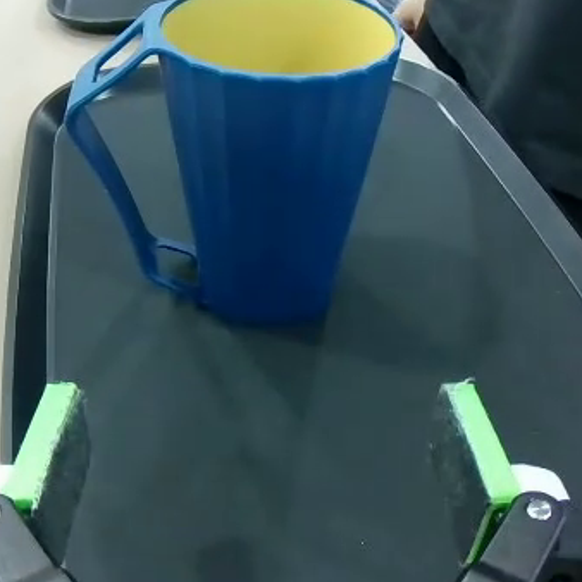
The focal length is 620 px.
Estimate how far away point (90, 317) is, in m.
0.254
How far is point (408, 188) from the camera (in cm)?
32.3
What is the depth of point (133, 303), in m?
0.261
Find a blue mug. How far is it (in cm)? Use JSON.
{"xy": [274, 148], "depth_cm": 18.3}
